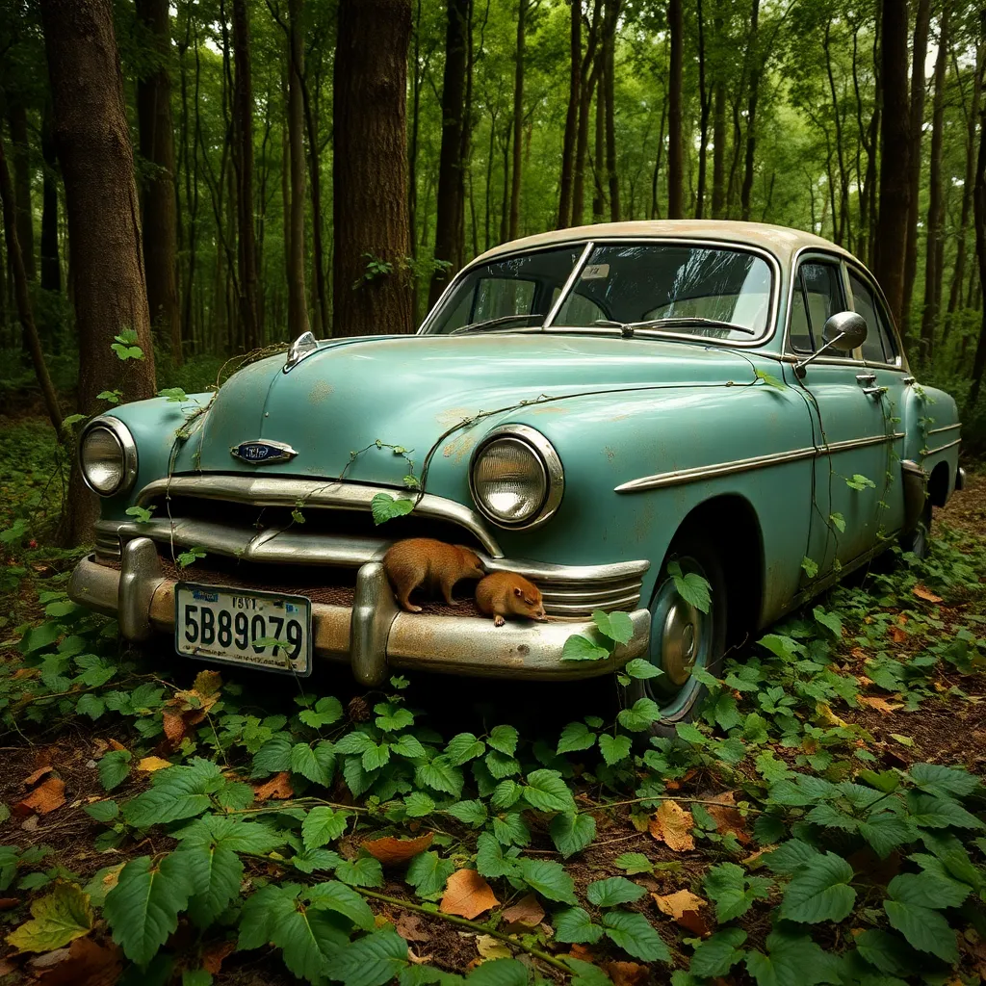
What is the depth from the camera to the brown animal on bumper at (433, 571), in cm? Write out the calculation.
Edges: (385, 573), (484, 573)
Real span across the line of sight: about 25.5 cm
Span in the image = 484 - 385 = 99 px
Focal length: about 830 px
Depth = focal length * real span / span in the image = 830 * 25.5 / 99 = 213.8 cm
